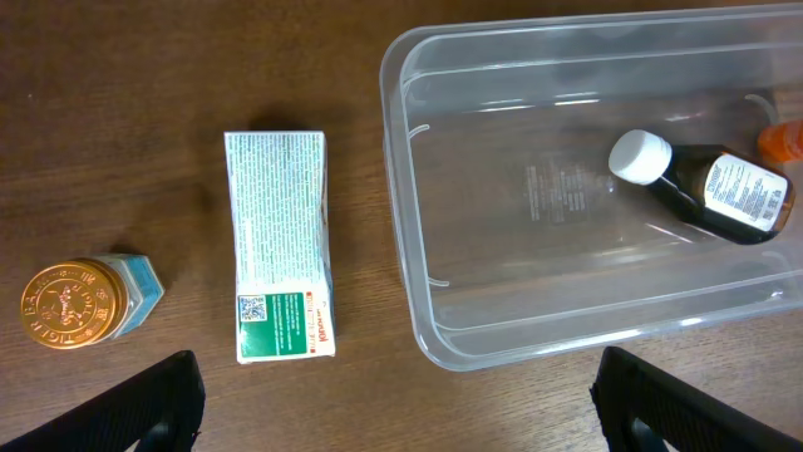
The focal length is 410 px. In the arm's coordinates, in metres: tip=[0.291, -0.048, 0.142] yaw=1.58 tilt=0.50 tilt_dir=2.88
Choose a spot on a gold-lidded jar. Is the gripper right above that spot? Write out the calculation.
Gold-lidded jar: pixel (73, 301)
Where the gripper would land: (364, 288)
Offset right in the image: about -0.129 m
Offset up in the image: about 0.002 m
Image right, in the arm's axes = (cos(yaw), sin(yaw)) = (cos(1.58), sin(1.58)) = (-0.009, 1.000)
Image up, in the arm's axes = (-sin(yaw), cos(yaw)) = (-1.000, -0.009)
Move = offset right * image right + offset up * image up = -0.129 * (-0.009, 1.000) + 0.002 * (-1.000, -0.009) = (-0.001, -0.129) m
New position = tip + move = (0.291, -0.048) + (-0.001, -0.129) = (0.290, -0.177) m
Length of the move = sqrt((-0.001)^2 + (-0.129)^2) = 0.129 m
Lined up (within 0.02 m)? 0.129 >= 0.02, so no
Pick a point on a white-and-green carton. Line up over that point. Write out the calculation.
White-and-green carton: pixel (282, 245)
Where the gripper would land: (364, 288)
Offset right in the image: about -0.044 m
Offset up in the image: about 0.027 m
Image right, in the arm's axes = (cos(yaw), sin(yaw)) = (cos(1.58), sin(1.58)) = (-0.009, 1.000)
Image up, in the arm's axes = (-sin(yaw), cos(yaw)) = (-1.000, -0.009)
Move = offset right * image right + offset up * image up = -0.044 * (-0.009, 1.000) + 0.027 * (-1.000, -0.009) = (-0.027, -0.044) m
New position = tip + move = (0.291, -0.048) + (-0.027, -0.044) = (0.264, -0.092) m
Length of the move = sqrt((-0.027)^2 + (-0.044)^2) = 0.052 m
Lined up already (within 0.02 m)? 0.052 >= 0.02, so no
